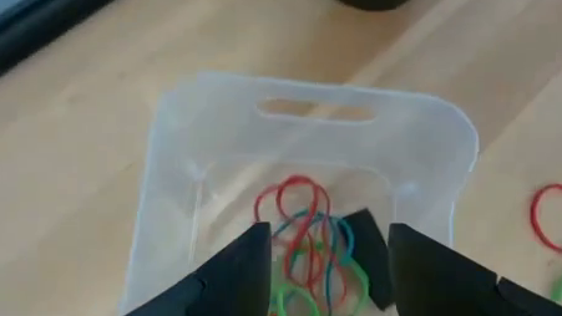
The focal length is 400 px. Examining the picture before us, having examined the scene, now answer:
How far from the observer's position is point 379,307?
0.696ft

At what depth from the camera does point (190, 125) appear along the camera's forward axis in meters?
0.213

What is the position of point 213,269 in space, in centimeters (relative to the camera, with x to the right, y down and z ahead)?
(-1.3, 2.1, 7.5)

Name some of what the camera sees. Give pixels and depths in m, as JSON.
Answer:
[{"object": "bin", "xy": [302, 156], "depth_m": 0.249}]

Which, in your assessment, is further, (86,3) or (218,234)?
(86,3)

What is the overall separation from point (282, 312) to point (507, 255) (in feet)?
0.463

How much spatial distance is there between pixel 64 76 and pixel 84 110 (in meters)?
0.027

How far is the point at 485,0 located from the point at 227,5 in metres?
0.187

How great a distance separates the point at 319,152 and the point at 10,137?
18.5cm

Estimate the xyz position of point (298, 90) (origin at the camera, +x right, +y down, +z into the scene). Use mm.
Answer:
(7, -29, 175)

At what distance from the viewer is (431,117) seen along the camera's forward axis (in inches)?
7.41

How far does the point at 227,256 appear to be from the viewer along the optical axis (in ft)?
0.268

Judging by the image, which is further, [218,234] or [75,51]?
[75,51]

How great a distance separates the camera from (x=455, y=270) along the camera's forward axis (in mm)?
75

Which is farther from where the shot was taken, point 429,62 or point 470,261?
point 429,62

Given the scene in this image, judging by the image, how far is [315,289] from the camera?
0.718ft

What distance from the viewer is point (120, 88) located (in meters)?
0.252

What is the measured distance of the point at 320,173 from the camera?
0.808ft
